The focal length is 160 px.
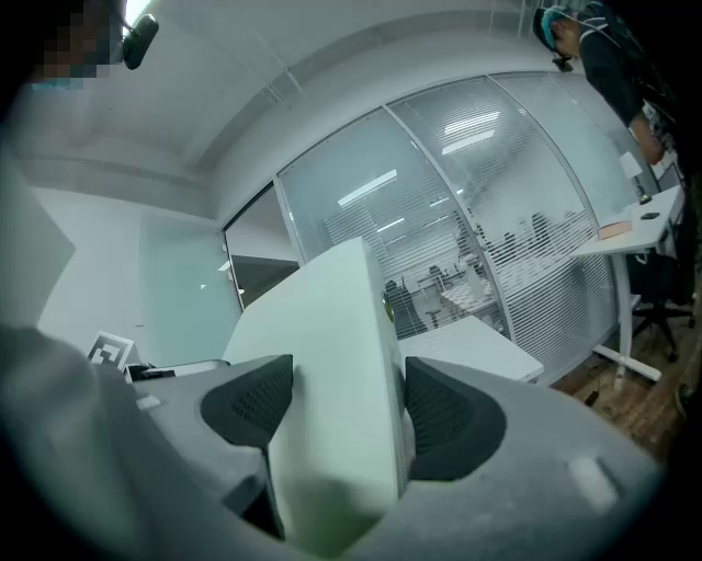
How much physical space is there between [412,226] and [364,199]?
0.350m

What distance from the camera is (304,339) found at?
0.104 metres

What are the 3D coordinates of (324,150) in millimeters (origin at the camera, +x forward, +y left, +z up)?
(1096, 198, 999)

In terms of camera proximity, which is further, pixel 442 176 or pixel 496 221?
pixel 442 176

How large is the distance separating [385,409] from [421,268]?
0.935 metres

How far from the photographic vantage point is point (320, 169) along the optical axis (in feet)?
3.636

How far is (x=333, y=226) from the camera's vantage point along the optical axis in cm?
108.3

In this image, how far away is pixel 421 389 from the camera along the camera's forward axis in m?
0.064

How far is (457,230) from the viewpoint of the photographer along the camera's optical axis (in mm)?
813

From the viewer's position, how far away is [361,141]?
98.7cm

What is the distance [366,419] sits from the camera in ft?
0.189

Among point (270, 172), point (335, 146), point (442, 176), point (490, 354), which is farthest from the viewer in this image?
point (270, 172)

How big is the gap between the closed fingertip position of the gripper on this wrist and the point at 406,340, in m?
0.892

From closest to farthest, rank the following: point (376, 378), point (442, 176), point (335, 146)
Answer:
point (376, 378) < point (442, 176) < point (335, 146)

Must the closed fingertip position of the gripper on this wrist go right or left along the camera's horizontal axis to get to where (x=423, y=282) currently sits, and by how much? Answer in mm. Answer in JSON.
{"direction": "right", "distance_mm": 429}

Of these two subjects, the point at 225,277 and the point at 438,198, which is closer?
the point at 438,198

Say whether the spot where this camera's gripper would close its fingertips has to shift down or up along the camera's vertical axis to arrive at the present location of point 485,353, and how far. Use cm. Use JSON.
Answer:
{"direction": "down", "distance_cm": 18.3}

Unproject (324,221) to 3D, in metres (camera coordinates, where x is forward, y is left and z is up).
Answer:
(1.109, 0.177, 0.396)

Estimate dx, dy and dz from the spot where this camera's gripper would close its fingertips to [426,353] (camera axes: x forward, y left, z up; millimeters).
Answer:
(513, -324, -257)

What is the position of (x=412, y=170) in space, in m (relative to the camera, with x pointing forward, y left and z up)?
(0.879, -0.390, 0.669)

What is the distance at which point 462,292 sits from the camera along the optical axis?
0.821 m

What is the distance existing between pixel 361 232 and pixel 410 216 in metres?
0.314

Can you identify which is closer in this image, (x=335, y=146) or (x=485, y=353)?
(x=485, y=353)

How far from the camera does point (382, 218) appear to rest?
3.167 ft

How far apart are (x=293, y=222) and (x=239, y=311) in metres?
1.064

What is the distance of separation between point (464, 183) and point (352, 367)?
1.132m

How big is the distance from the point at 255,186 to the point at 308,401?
181.5 centimetres
